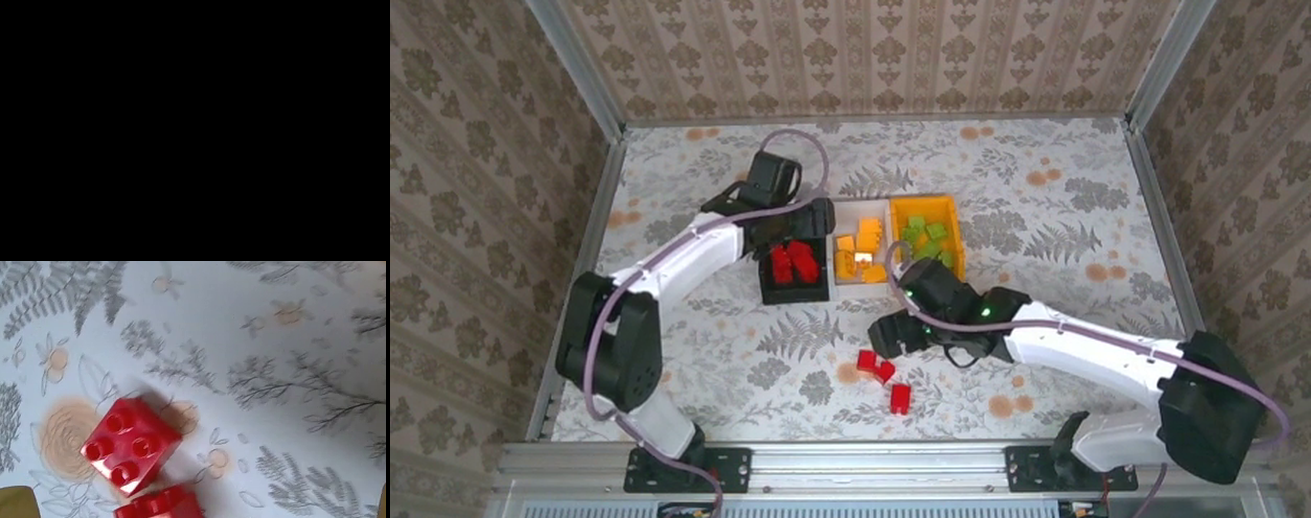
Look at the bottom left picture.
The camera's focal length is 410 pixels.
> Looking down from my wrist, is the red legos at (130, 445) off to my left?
yes
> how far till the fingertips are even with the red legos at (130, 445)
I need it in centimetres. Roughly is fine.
approximately 7 centimetres
